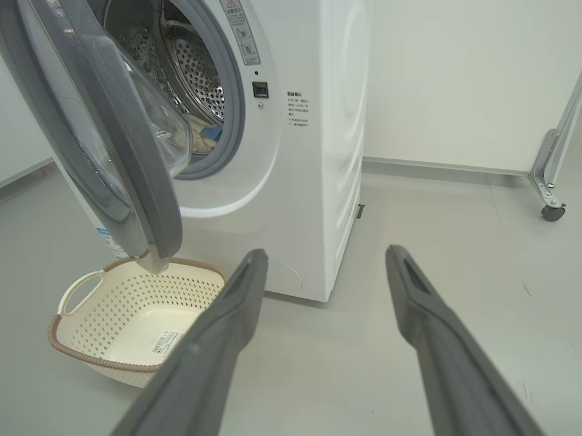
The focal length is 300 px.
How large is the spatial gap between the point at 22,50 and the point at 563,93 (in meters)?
1.276

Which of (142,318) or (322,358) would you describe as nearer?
(322,358)

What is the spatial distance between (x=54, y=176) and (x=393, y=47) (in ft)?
4.739

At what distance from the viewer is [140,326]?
70.1 cm

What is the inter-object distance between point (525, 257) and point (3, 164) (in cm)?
181.7

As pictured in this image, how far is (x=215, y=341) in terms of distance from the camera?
2.91 inches

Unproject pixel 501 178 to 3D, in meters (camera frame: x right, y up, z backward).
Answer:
(0.802, 0.153, -1.056)

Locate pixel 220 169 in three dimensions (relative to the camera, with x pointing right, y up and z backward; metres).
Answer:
(-0.123, 0.087, -0.553)

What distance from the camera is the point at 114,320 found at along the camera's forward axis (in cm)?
67.6

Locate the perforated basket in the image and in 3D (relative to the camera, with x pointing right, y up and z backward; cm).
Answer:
(91, 358), at (-31.0, -22.0, -50.0)

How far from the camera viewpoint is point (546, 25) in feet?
2.343

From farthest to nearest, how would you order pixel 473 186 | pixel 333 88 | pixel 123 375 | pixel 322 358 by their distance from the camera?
pixel 473 186
pixel 322 358
pixel 123 375
pixel 333 88

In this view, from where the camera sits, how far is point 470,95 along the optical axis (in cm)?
87.1

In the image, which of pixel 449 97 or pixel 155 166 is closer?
pixel 155 166

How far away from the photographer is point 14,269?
91.7cm

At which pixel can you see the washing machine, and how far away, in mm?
(316, 181), 473 mm

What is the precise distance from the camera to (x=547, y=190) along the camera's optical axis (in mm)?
876

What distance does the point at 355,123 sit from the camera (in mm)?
649

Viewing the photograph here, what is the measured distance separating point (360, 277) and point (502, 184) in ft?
2.360
